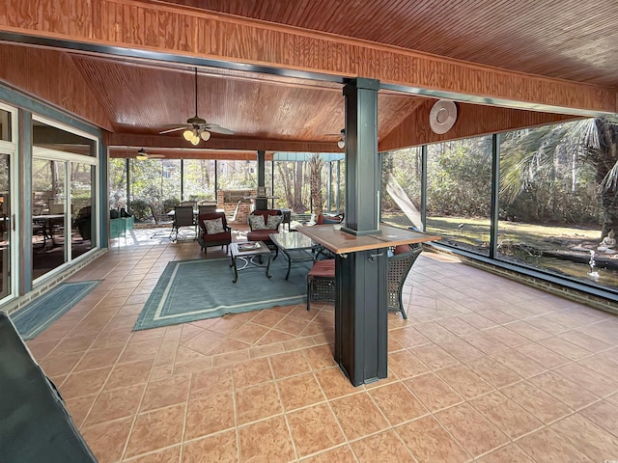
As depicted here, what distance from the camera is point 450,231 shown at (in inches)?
231

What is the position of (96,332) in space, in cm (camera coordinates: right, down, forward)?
(-205, 97, 277)

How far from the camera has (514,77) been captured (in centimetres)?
256

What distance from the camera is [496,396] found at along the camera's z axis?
1.92m

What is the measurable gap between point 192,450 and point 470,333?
2.51 m

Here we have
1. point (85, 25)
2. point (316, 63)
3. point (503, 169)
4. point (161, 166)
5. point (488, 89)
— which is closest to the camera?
point (85, 25)

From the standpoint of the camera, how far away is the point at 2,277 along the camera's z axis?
3.26 meters

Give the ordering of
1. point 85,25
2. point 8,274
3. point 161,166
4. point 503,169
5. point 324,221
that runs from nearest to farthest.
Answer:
point 85,25, point 8,274, point 503,169, point 324,221, point 161,166

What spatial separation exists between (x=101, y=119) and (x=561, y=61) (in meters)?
6.74

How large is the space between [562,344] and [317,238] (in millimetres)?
2429

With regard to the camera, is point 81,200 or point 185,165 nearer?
point 81,200

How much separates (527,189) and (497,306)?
2.03 m

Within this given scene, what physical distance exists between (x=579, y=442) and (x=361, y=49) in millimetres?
2718

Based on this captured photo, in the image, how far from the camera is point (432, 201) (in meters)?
6.19

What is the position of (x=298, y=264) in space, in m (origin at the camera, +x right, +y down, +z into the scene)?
(-0.18, 0.60, 5.18)

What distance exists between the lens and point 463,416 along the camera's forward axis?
1.77 meters

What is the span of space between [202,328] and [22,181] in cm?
289

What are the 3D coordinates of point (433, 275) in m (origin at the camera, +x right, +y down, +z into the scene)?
(1.97, 0.70, 4.58)

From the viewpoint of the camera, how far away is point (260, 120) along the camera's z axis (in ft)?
20.2

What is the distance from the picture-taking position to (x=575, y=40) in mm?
2049

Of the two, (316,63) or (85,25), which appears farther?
(316,63)

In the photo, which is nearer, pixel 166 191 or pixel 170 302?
pixel 170 302

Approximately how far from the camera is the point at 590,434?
64.3 inches
